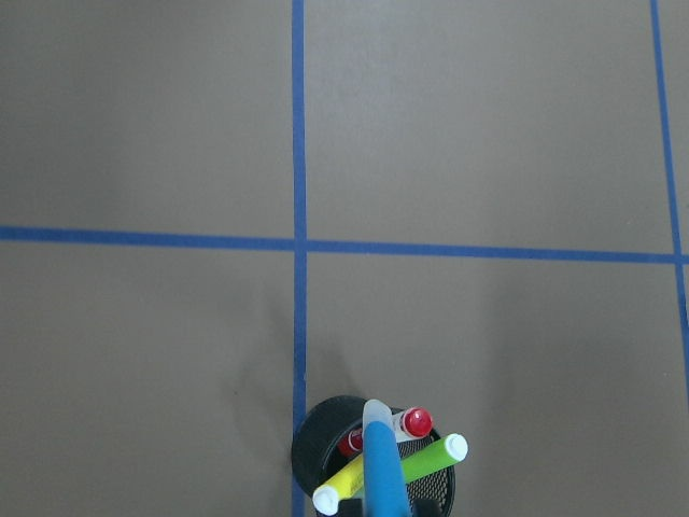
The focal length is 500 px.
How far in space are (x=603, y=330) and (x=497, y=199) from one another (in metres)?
0.16

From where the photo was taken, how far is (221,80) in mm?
403

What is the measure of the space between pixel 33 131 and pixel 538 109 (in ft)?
1.44

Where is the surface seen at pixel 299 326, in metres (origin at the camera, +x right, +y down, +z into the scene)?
(-0.036, 0.056, 0.394)

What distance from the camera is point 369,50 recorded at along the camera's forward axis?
1.455ft

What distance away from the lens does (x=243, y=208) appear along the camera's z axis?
1.293 feet

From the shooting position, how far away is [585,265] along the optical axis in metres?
0.48

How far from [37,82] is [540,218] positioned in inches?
17.13

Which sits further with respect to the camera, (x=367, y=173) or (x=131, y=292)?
(x=367, y=173)

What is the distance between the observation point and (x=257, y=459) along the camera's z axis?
372 mm

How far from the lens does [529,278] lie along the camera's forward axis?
18.04 inches

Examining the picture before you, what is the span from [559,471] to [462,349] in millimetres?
142

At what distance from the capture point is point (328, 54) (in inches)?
17.01

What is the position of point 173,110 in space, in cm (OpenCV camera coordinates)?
(-13.4, -11.5, 38.9)

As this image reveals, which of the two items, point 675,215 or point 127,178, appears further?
point 675,215

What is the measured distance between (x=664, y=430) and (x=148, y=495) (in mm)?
465

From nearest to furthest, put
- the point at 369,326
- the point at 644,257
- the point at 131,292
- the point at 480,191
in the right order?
the point at 131,292
the point at 369,326
the point at 480,191
the point at 644,257

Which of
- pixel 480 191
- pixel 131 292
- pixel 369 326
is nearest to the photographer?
pixel 131 292

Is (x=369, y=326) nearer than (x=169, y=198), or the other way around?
(x=169, y=198)

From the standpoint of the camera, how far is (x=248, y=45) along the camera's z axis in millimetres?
413

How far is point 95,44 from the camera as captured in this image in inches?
14.93

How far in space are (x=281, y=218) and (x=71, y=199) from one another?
0.503 ft

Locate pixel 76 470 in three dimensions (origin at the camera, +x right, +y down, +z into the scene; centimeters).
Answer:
(-18.3, 14.6, 33.8)
